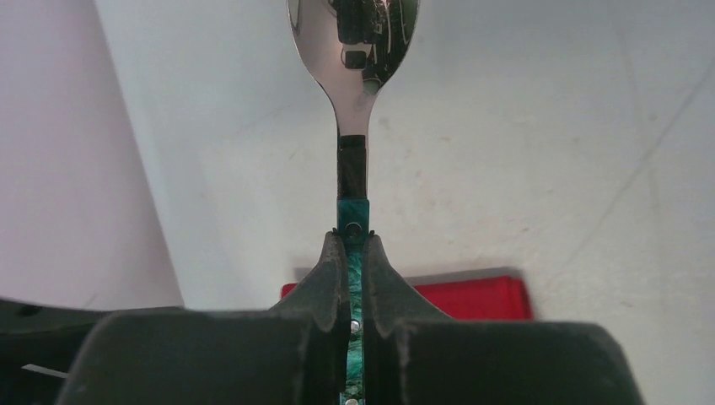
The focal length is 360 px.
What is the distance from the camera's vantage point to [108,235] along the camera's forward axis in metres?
0.644

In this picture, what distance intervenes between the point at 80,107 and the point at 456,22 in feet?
2.206

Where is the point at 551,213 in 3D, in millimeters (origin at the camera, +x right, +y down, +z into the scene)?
(132, 8, 249)

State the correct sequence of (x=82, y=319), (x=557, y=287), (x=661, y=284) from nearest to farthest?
(x=82, y=319)
(x=661, y=284)
(x=557, y=287)

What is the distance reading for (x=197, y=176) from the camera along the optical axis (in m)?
0.523

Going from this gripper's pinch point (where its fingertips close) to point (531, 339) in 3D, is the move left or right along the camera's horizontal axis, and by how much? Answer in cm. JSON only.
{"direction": "right", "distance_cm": 1.7}

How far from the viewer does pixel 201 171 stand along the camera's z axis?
20.28 inches

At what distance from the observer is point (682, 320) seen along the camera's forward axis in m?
0.218

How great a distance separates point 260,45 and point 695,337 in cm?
42.8

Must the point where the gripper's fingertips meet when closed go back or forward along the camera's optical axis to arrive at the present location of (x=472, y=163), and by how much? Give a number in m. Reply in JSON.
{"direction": "forward", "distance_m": 0.125}

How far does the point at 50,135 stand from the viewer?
1.953ft

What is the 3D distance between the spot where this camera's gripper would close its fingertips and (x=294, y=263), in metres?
0.298

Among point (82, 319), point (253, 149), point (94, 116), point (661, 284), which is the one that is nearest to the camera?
point (82, 319)

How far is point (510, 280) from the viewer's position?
0.883ft

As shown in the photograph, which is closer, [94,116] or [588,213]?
[588,213]

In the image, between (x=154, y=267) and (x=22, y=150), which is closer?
(x=22, y=150)

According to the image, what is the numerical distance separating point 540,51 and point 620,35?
42 millimetres

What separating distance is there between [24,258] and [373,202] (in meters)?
0.584

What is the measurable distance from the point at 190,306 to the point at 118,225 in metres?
0.201

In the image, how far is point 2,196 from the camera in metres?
0.547

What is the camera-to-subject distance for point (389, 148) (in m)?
0.316

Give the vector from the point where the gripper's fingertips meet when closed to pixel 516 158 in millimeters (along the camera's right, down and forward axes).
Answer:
(111, -48, 105)

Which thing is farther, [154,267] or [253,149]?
[154,267]

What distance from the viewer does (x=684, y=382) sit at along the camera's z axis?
22.5cm

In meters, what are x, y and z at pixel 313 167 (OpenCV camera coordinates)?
(-0.049, -0.036, 0.378)

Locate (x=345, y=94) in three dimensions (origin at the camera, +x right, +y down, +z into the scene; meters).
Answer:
(-0.005, -0.038, 0.126)
